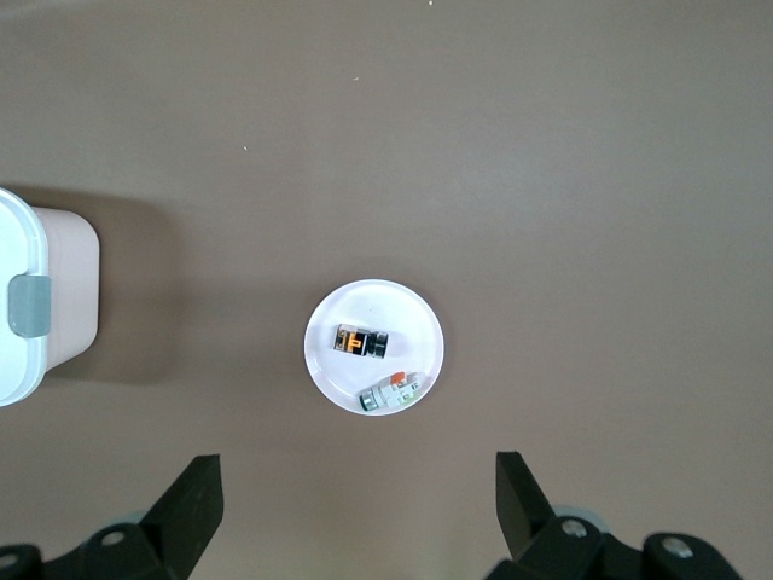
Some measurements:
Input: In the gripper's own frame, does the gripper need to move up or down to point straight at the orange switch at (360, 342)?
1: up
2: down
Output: 2
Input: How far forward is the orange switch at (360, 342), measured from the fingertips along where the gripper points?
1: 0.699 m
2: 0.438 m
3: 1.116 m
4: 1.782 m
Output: 2
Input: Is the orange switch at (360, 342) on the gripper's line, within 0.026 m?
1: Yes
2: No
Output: 2
